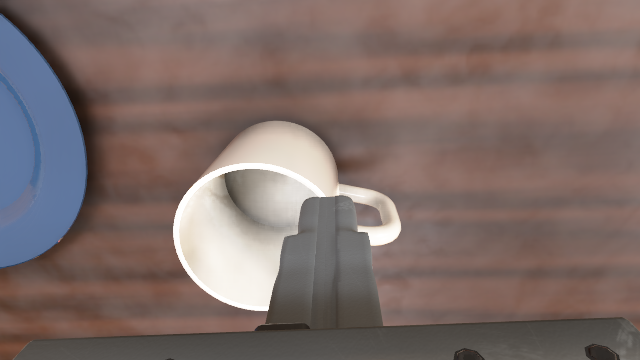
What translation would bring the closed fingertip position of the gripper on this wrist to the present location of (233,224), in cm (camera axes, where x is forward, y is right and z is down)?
(12.5, -6.5, 1.6)

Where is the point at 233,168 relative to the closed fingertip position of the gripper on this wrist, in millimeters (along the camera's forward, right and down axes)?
(35, -46, -21)

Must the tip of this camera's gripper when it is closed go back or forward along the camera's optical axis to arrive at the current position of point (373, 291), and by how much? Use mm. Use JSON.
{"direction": "back", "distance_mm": 60}

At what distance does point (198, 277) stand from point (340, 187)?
0.109 metres

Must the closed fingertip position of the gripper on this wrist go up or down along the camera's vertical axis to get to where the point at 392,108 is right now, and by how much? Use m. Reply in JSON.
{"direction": "up", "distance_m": 0.065}

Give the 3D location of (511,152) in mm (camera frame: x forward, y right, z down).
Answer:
(291, 137, -20)

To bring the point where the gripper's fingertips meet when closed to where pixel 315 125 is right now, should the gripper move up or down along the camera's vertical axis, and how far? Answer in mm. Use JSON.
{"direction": "up", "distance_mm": 54}

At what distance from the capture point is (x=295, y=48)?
26.8 centimetres

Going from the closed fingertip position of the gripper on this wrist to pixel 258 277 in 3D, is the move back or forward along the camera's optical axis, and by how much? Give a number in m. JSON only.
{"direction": "forward", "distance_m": 0.092}

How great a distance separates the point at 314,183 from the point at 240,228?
0.356 ft

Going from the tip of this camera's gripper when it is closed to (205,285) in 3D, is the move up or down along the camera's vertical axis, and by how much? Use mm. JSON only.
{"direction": "down", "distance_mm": 43}

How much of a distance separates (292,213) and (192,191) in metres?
0.114

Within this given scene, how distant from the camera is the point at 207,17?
26.2 centimetres

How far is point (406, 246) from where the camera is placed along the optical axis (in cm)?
32.3

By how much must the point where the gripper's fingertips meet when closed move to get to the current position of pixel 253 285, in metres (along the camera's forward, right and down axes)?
(0.084, -0.044, 0.049)

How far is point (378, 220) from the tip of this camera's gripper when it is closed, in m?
0.158

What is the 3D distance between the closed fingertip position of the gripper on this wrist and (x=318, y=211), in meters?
0.017

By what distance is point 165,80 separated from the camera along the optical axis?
27.8cm

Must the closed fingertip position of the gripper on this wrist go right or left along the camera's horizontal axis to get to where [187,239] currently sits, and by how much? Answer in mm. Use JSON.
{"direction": "left", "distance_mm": 77}

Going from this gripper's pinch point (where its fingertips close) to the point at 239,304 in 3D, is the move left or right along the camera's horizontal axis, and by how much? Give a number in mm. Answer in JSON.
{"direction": "left", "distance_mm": 49}
